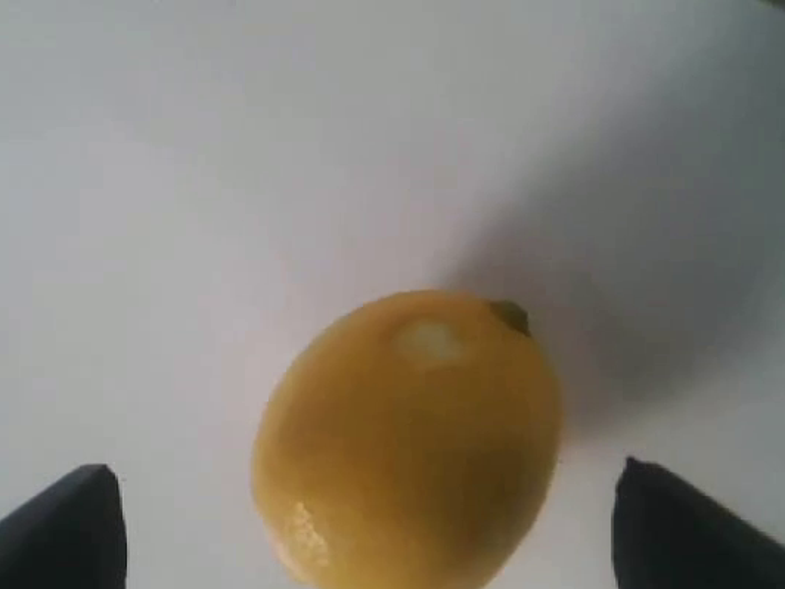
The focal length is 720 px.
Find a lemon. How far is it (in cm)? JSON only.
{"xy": [407, 443], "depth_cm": 12.1}
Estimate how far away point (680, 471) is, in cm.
15.7
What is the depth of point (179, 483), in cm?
19.8
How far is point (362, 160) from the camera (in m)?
0.177
